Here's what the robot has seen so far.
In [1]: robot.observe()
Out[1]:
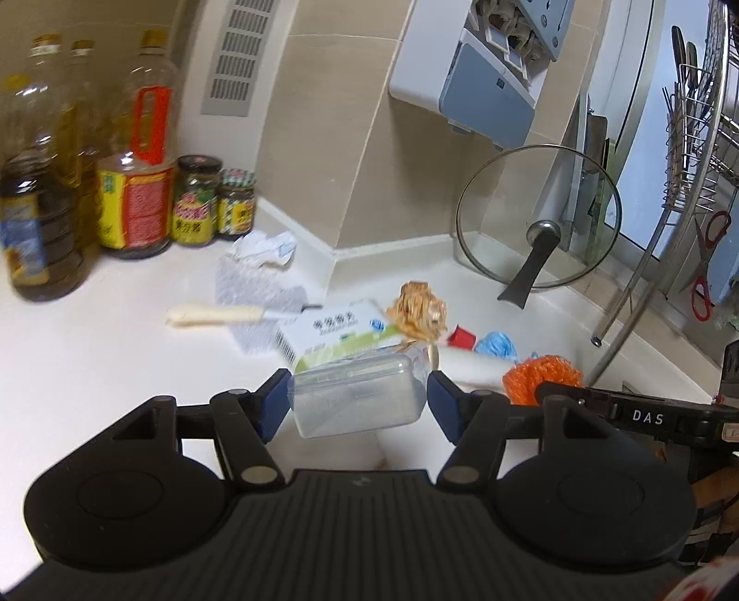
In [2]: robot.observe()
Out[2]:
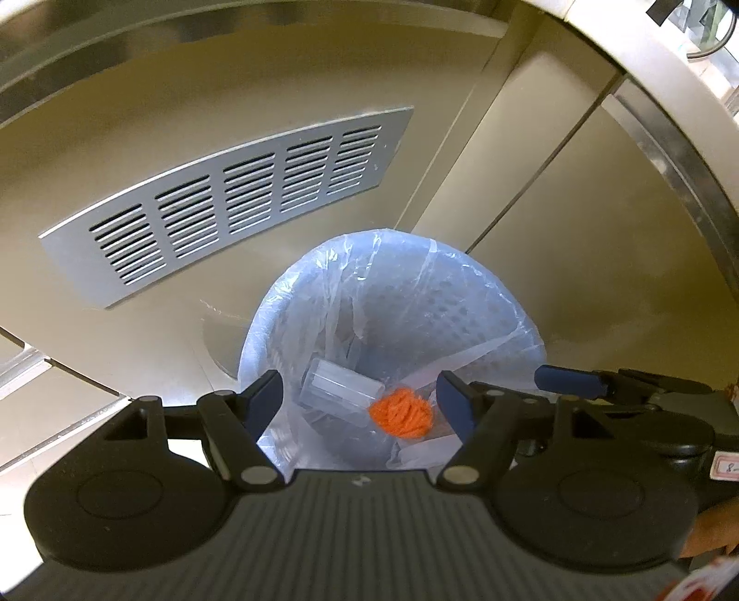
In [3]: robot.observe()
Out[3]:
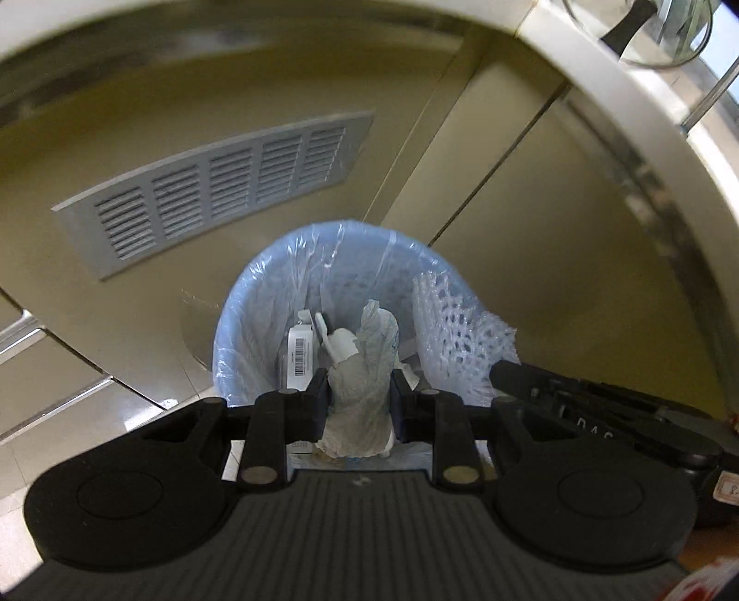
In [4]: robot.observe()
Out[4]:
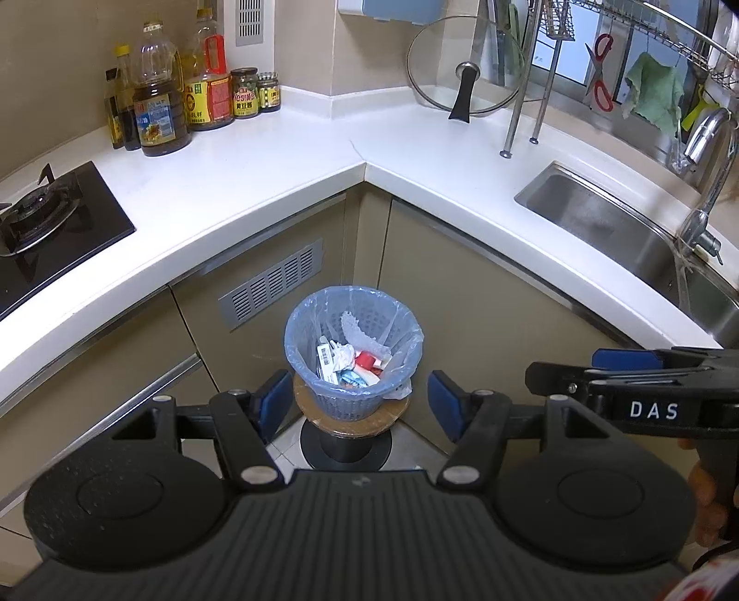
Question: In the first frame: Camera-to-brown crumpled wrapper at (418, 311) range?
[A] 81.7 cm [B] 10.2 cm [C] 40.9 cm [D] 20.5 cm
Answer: C

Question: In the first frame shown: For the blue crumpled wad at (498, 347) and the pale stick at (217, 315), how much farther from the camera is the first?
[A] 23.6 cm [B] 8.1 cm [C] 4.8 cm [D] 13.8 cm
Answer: B

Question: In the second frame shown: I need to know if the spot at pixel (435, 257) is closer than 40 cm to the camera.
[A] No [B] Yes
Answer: B

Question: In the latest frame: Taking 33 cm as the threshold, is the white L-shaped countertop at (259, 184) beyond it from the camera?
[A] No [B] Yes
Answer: B

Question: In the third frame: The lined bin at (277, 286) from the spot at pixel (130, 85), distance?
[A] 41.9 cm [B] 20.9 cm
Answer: B

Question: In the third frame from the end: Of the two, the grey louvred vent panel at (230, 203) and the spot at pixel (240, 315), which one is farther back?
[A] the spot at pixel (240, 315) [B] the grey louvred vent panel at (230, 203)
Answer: A

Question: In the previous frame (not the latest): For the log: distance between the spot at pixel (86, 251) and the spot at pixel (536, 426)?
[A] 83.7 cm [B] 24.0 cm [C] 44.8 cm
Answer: B

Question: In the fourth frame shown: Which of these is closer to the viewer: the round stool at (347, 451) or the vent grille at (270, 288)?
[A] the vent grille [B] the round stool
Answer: A

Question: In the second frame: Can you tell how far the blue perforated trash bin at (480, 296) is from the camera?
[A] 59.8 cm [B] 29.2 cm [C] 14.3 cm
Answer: B

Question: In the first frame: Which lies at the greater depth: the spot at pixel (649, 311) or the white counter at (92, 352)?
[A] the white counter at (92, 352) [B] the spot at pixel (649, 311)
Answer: B

